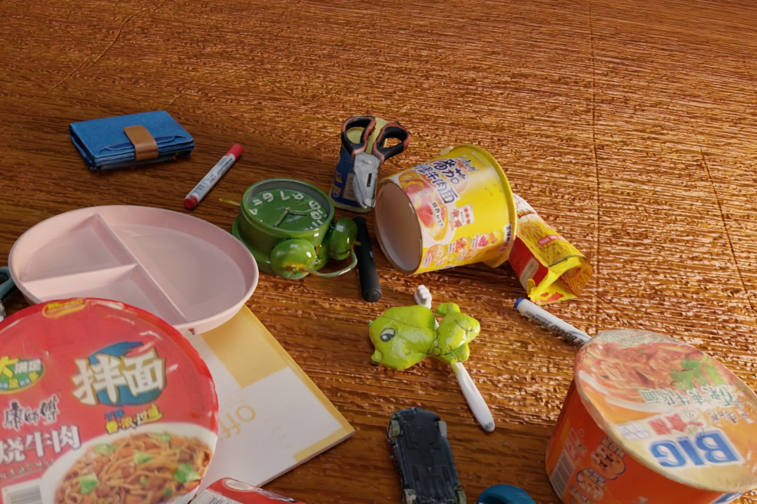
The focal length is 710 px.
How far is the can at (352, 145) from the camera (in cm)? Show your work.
Opposite edges: (367, 115), (347, 210)
Actual size ≈ 12.1 cm
Apparent size = √((367 − 347)² + (210 − 115)²) = 97 px
Distance from the camera = focal length × actual size / apparent size = 710 × 12.1 / 97 = 88.6 cm
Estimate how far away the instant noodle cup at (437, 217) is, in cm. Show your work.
Opposite edges: (374, 208), (516, 208)
Actual size ≈ 15.5 cm
Apparent size = 516 − 374 = 142 px
Distance from the camera = focal length × actual size / apparent size = 710 × 15.5 / 142 = 77.5 cm
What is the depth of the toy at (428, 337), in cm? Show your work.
Opposite edges: (370, 339), (480, 327)
Actual size ≈ 10.6 cm
Apparent size = √((480 − 370)² + (339 − 327)²) = 111 px
Distance from the camera = focal length × actual size / apparent size = 710 × 10.6 / 111 = 67.8 cm
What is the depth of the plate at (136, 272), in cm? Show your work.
Opposite edges: (16, 239), (256, 287)
Actual size ≈ 23.3 cm
Apparent size = √((256 − 16)² + (287 − 239)²) = 245 px
Distance from the camera = focal length × actual size / apparent size = 710 × 23.3 / 245 = 67.5 cm
